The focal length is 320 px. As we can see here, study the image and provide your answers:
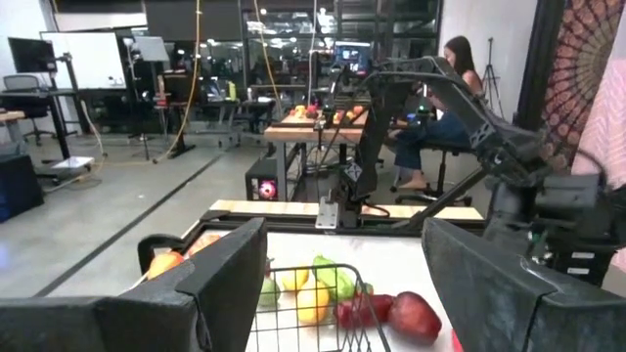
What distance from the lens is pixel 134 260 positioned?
79.86 inches

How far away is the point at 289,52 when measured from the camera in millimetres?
4234

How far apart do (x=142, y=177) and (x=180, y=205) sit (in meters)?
0.994

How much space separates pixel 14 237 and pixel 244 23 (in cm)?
321.3

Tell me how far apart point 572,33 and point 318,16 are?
9.176 ft

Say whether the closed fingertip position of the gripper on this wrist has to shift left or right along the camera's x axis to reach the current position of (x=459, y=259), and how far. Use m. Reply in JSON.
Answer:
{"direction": "right", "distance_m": 0.028}

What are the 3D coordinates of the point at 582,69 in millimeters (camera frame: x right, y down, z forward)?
(2002, -822, 2359)

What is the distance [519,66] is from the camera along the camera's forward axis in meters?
3.898

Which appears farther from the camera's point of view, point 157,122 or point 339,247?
point 157,122

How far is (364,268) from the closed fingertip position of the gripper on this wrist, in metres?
0.555

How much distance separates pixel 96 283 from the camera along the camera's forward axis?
71.63 inches

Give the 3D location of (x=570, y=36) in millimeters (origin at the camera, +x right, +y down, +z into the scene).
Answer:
(1985, -1112, 2447)

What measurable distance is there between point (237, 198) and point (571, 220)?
2.793 metres

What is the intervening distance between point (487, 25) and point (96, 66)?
493.2 centimetres

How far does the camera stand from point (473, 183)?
70.3 cm

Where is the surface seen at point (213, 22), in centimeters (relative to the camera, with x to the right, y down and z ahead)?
(-129.7, -198.6, 397.9)

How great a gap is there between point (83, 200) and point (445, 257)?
3.530m

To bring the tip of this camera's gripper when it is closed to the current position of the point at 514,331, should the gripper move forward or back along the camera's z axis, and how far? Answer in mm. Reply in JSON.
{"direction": "back", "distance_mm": 45}

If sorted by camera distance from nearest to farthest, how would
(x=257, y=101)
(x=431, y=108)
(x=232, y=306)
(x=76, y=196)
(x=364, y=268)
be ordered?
(x=232, y=306) < (x=364, y=268) < (x=431, y=108) < (x=76, y=196) < (x=257, y=101)

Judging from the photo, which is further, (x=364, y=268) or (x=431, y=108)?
(x=431, y=108)

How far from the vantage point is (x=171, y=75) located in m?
3.576

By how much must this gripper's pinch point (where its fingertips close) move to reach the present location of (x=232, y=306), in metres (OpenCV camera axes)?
(-0.030, 0.011, -0.036)

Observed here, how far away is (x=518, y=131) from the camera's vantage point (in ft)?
1.490

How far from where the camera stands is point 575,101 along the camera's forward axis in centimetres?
242.3

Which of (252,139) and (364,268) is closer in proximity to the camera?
(364,268)

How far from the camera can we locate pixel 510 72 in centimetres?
401.6

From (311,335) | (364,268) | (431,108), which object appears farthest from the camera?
(431,108)
